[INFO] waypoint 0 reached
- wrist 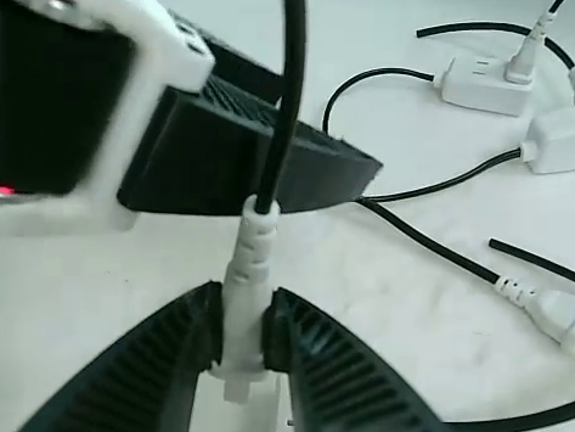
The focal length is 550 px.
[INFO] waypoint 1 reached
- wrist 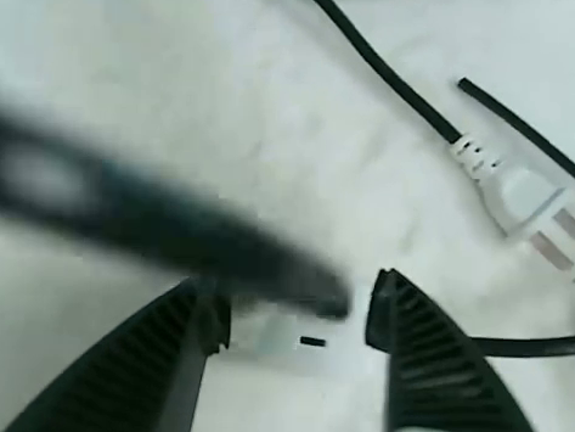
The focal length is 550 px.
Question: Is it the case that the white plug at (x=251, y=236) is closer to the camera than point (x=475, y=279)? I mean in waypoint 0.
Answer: yep

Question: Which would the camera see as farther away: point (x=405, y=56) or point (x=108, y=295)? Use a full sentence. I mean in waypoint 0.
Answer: Comparing point (x=405, y=56) with point (x=108, y=295), the object at greater depth is point (x=405, y=56).

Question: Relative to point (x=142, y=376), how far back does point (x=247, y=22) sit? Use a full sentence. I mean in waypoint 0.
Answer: The depth of point (x=247, y=22) minus the depth of point (x=142, y=376) comes out to 34.1 centimetres.

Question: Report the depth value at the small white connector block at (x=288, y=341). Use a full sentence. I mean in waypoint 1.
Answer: From the lens, the small white connector block at (x=288, y=341) is about 16.0 centimetres away.

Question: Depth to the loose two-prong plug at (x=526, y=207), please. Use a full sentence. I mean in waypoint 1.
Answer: The loose two-prong plug at (x=526, y=207) lies at roughly 17.3 centimetres from the camera.

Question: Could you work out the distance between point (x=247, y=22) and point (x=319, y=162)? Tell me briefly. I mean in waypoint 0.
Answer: The straight-line distance between point (x=247, y=22) and point (x=319, y=162) is 35.1 centimetres.

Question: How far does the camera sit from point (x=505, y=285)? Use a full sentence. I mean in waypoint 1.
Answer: The estimated depth of point (x=505, y=285) from the camera is 17.5 centimetres.

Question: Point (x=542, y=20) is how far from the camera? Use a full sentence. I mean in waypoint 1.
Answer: The estimated depth of point (x=542, y=20) from the camera is 21.0 centimetres.

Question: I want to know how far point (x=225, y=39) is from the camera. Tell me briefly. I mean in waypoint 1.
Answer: The scene depth at point (x=225, y=39) is 18.9 centimetres.

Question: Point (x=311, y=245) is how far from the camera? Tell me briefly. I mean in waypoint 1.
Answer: The camera sees point (x=311, y=245) at a depth of 17.0 centimetres.

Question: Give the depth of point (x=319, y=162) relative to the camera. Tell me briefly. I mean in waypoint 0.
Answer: The depth of point (x=319, y=162) is 11.9 centimetres.

